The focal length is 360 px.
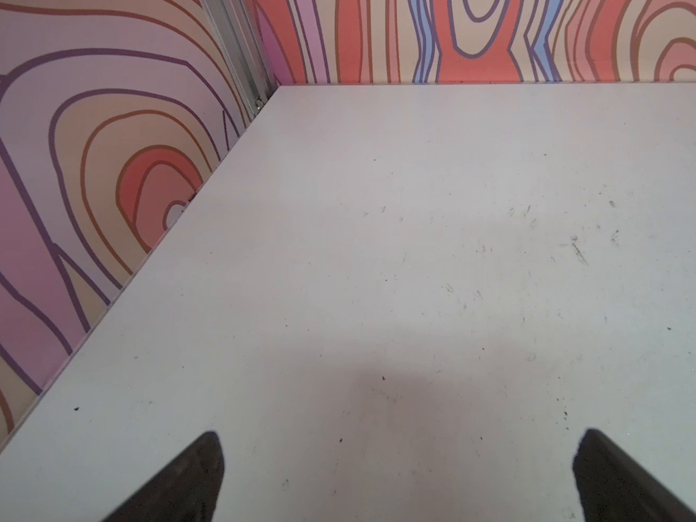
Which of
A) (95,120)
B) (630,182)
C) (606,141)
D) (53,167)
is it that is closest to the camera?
(630,182)

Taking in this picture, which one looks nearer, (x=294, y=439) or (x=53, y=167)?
(x=294, y=439)

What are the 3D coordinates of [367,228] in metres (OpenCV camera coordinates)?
(0.016, -0.023, 0.264)

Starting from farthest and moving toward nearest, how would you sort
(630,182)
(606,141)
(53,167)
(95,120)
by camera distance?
(95,120), (53,167), (606,141), (630,182)

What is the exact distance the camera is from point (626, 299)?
0.186 m

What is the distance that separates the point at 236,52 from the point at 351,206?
0.280m

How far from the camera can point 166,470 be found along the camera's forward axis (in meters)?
0.087

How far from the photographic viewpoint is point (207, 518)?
0.318 ft

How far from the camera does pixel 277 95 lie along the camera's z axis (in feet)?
1.374

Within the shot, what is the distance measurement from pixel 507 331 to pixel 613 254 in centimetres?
8.8

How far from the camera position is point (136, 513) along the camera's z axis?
0.253ft

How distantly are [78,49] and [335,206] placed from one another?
0.222 metres

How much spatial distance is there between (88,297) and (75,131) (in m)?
0.124

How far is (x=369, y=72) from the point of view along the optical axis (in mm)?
425

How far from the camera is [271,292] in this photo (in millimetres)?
248

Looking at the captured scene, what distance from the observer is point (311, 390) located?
0.657ft

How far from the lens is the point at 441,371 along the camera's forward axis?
0.616ft

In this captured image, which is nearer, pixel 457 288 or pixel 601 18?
pixel 457 288

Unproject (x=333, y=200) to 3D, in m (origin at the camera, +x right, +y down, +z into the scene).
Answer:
(-0.009, -0.046, 0.291)

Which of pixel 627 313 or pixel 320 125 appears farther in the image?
pixel 320 125

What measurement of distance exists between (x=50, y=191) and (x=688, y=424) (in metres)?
0.417

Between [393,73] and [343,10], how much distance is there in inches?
3.20

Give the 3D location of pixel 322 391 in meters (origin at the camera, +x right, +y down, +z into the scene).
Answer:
(-0.012, 0.066, 0.198)
